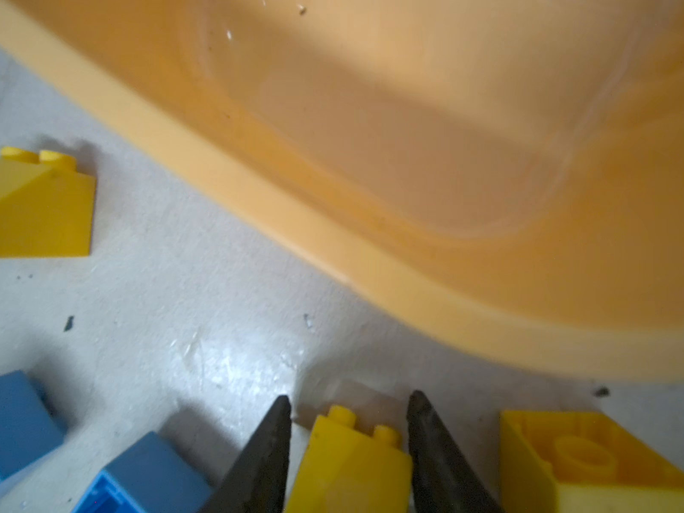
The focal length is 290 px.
Depth to the spot at (676,407), please. Answer in mm.

87 millimetres

depth of the spot at (487,408)
Answer in mm.

95 millimetres

What depth does the camera see the spot at (476,30) at? Answer in mm.

90 millimetres

Distance of the spot at (616,100) from the lens? Answer in mm.

83 millimetres

What depth would a depth sensor at the camera report for the spot at (498,376)? Answer in mm.

94 millimetres

How far from the spot at (344,477) is the spot at (616,100)? Answer in mm.

130 millimetres

